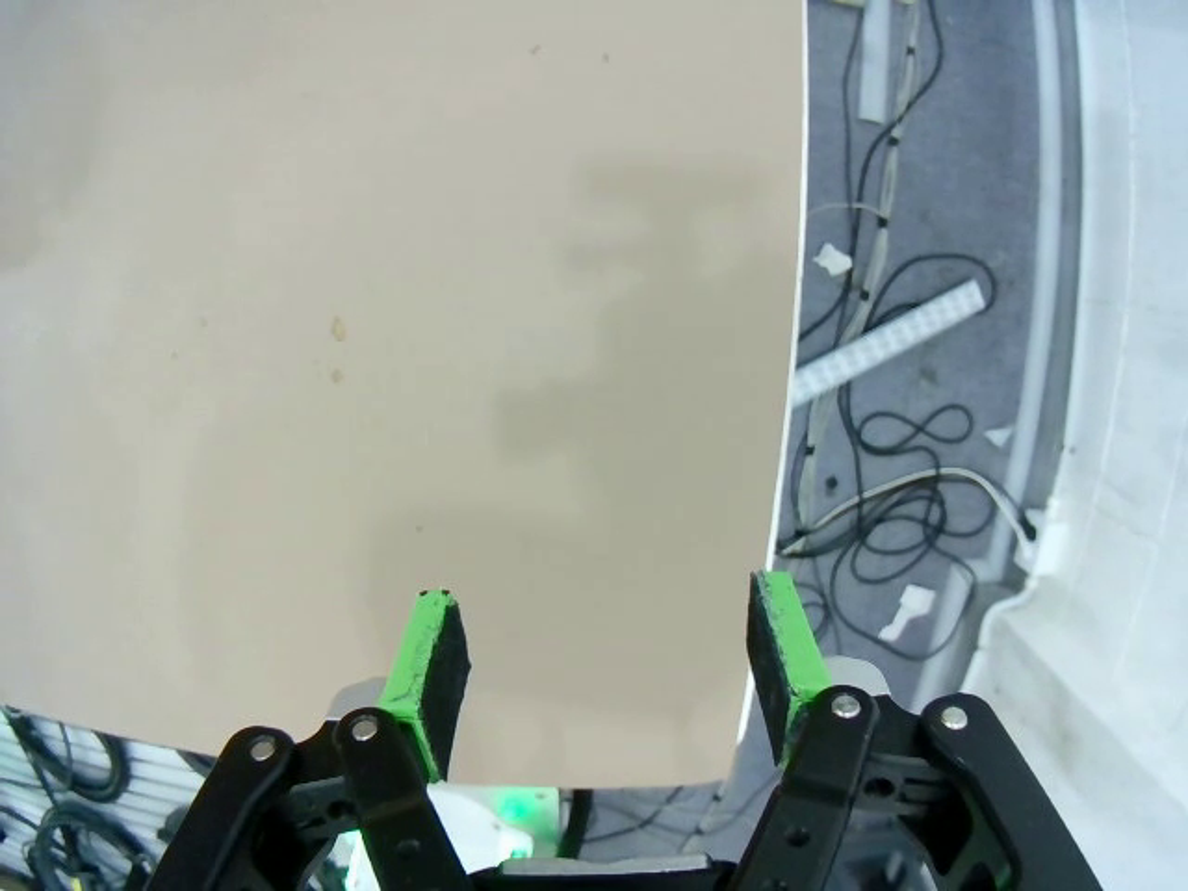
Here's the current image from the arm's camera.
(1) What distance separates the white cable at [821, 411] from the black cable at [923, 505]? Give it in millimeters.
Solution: approx. 339 mm
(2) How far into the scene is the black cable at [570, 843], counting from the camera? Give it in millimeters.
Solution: approx. 580 mm
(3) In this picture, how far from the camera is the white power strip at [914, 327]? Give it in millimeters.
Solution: approx. 1233 mm
